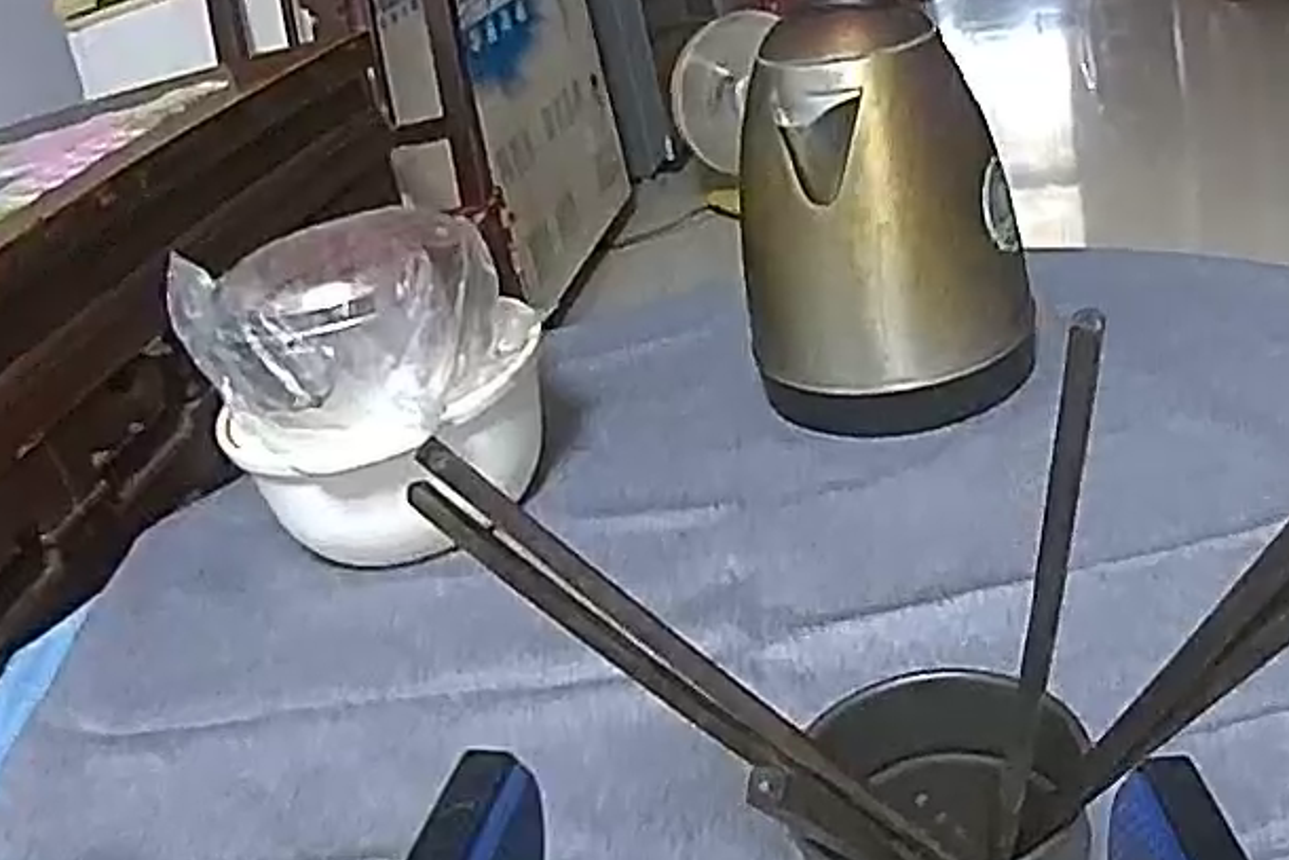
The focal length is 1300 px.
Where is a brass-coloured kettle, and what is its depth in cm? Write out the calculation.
Location: (892, 311)
Endpoints: (856, 3), (905, 431)
Apparent span = √((905 - 856)² + (431 - 3)²) = 431 px
Actual span ≈ 21.8 cm
Depth = focal length × actual span / apparent span = 1300 × 21.8 / 431 = 65.8 cm
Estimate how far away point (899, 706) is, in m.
0.355
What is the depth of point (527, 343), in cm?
65.4
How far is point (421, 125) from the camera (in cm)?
169.6
